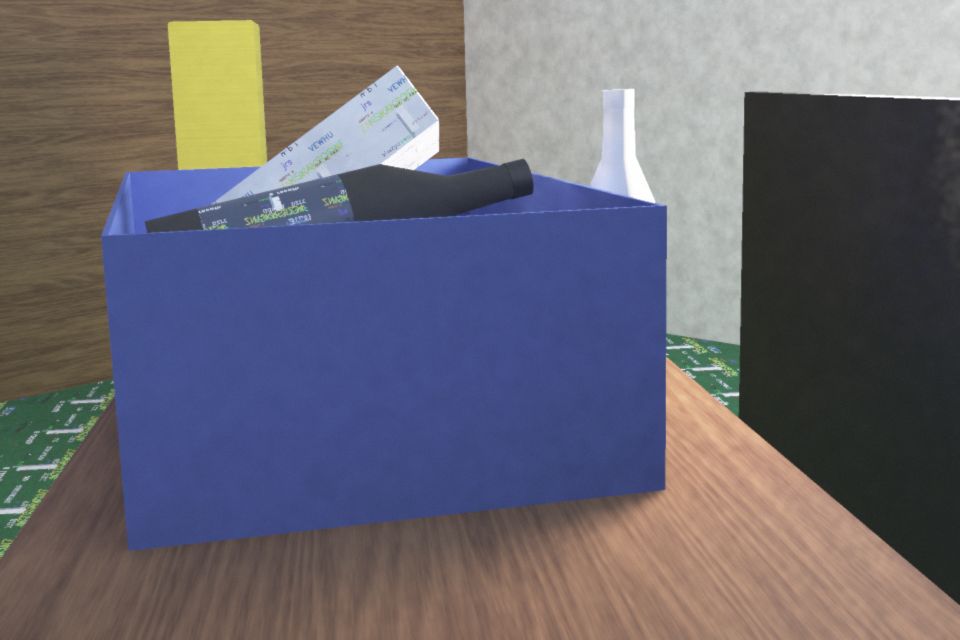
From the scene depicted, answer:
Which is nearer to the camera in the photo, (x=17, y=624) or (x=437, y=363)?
(x=17, y=624)

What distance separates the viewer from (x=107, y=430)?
1.148 m

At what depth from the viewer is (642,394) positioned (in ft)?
3.034

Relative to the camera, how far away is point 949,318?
1.080 metres

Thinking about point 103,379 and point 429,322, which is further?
point 103,379

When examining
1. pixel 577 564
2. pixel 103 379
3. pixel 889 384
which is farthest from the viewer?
pixel 103 379

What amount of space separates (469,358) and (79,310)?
128.76 inches

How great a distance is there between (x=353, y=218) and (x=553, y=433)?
221 mm

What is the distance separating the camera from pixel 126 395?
0.829 m

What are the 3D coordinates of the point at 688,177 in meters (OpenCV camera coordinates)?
(0.735, -0.502, 4.311)

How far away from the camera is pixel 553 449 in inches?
36.02

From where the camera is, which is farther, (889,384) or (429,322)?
(889,384)

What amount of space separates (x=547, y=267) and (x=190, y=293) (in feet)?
0.829

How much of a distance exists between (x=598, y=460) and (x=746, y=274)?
29.99 inches

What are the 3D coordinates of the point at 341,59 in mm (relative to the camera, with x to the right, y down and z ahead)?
(-513, -964, 4528)

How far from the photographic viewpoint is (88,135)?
3849 mm

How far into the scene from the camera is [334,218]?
92.3 cm

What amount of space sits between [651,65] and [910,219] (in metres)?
3.308

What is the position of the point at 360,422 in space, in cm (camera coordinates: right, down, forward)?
(-8.5, 7.3, 87.4)

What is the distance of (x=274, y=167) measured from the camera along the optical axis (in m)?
1.074

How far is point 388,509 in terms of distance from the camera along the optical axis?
2.924ft

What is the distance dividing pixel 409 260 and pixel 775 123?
2.538ft

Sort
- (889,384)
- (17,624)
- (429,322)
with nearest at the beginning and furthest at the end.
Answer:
(17,624) < (429,322) < (889,384)
